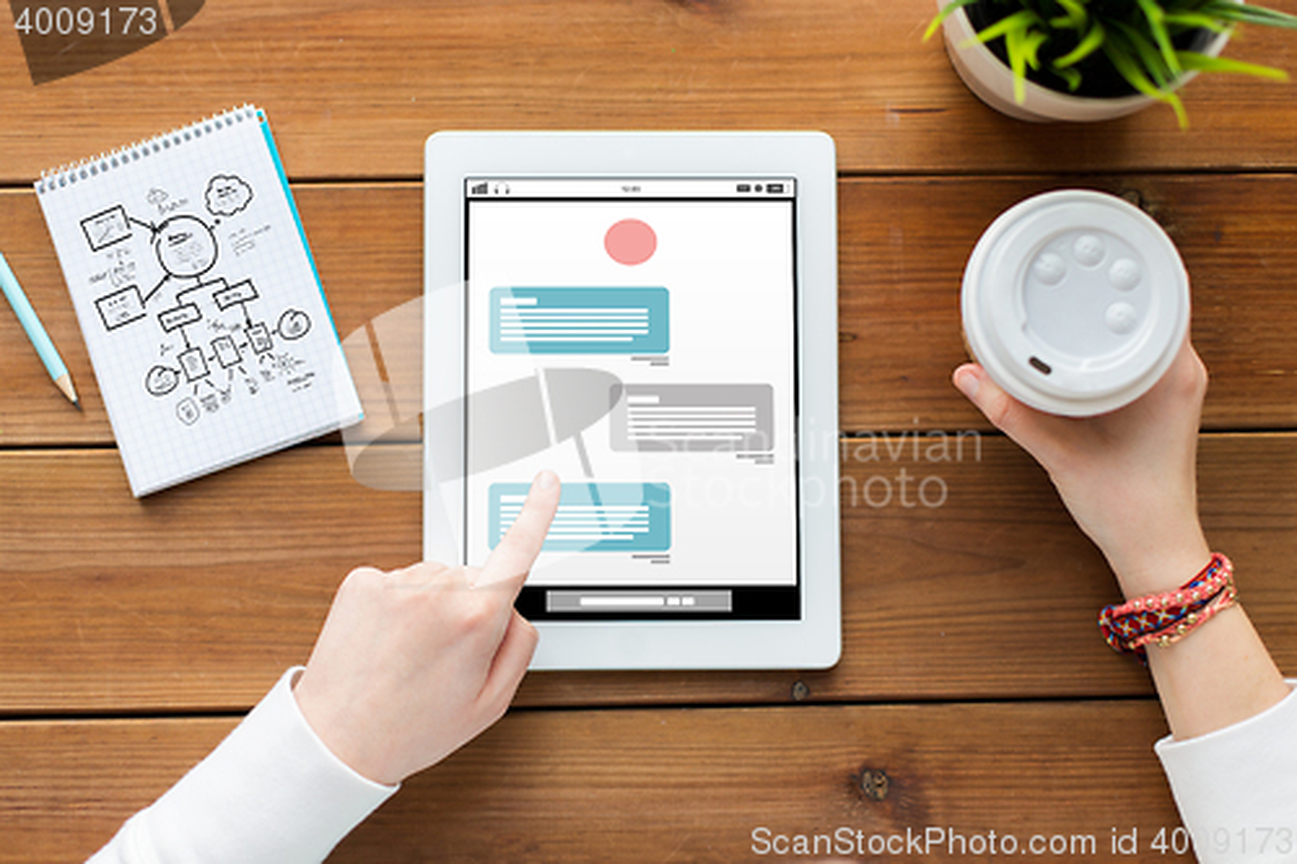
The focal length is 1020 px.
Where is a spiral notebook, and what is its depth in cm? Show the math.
Position in the image: (198, 299)
Endpoints: (151, 144), (245, 460)
Size in pixels = √((245 − 151)² + (460 − 144)²) = 330 px
Actual size ≈ 15.0 cm
Depth = focal length × actual size ÷ size in pixels = 1020 × 15.0 ÷ 330 = 46.4 cm
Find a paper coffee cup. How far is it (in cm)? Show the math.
Position in the image: (1075, 302)
Endpoints: (966, 278), (1186, 328)
Size in pixels = √((1186 − 966)² + (328 − 278)²) = 226 px
Actual size ≈ 8.9 cm
Depth = focal length × actual size ÷ size in pixels = 1020 × 8.9 ÷ 226 = 40.2 cm
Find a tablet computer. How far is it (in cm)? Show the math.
Position in the image: (642, 387)
Endpoints: (584, 133), (704, 668)
Size in pixels = √((704 − 584)² + (668 − 133)²) = 548 px
Actual size ≈ 24.4 cm
Depth = focal length × actual size ÷ size in pixels = 1020 × 24.4 ÷ 548 = 45.4 cm
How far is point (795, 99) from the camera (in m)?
0.474
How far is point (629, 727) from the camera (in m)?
0.463
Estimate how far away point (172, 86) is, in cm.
47.5
